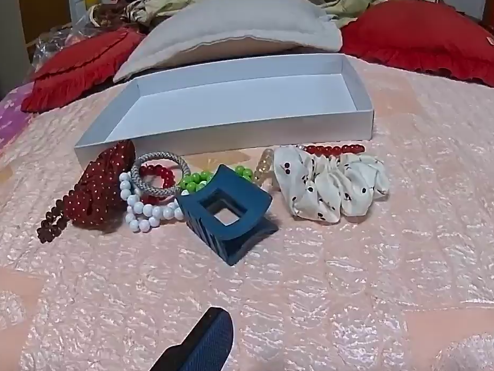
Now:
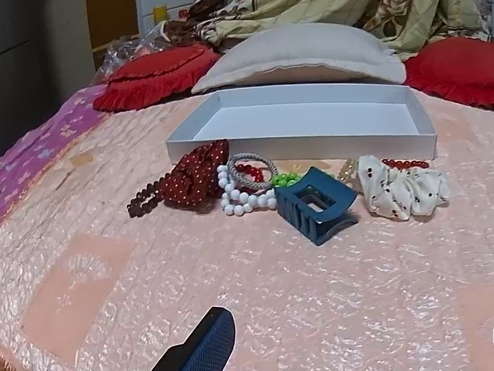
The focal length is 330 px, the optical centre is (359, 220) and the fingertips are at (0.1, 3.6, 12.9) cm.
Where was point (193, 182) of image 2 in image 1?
[92, 199]
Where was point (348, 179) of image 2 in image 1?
[264, 176]
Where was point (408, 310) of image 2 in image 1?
[340, 349]
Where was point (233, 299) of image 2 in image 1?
[139, 345]
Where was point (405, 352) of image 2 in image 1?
out of view
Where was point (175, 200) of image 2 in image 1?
[79, 220]
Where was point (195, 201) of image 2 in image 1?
[97, 221]
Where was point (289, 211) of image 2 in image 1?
[195, 226]
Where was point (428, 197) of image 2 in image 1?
[361, 194]
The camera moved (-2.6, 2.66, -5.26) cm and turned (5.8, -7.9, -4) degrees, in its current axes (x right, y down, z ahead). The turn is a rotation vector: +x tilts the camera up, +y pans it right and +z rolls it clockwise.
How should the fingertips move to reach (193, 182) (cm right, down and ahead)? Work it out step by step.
Match in image 1: (92, 199)
Lens distortion: too large to triangulate
Depth ≈ 28.4 cm
Right of the camera ≈ -15.8 cm
Down from the camera ≈ -3.6 cm
From the fingertips = (right, down, depth) - fingertips = (-15.8, -3.6, 28.4) - (0.1, 3.6, 12.9) = (-15.9, -7.2, 15.5) cm
Would the fingertips close on that exact spot? no
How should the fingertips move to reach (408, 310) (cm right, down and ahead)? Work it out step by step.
Match in image 1: (340, 349)
Lens distortion: small
Corrected for the turn = (340, 349) rotated by (-5.8, 7.9, 4) degrees = (375, 389)
Parallax in y = 389 - 310 = 79 px
Pixels from centre = 389 - 220 = 169 px
Depth = (focal length × move down - pixels from centre × move ahead) / parallax = (330 × 2.66 - 169 × (-5.26)) / 79 = (877.8 - (-888.94)) / 79 = 1766.74 / 79 = 22.4 cm
Right of the camera ≈ 3.4 cm
Down from the camera ≈ 6.3 cm
From the fingertips = (right, down, depth) - fingertips = (3.4, 6.3, 22.4) - (0.1, 3.6, 12.9) = (3.3, 2.7, 9.5) cm
Would the fingertips close on that exact spot? no
